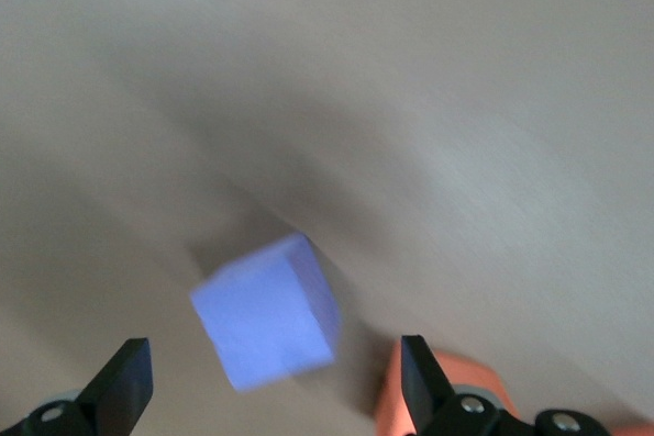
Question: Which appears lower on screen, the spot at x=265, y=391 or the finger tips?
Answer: In the picture, the spot at x=265, y=391 appears lower than the finger tips.

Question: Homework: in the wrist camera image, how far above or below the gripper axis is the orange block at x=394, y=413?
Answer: Approximately 7.2 cm down.

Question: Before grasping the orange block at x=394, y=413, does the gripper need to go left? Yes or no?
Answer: no

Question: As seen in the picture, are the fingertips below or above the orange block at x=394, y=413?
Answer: In the picture, the fingertips are above the orange block at x=394, y=413.

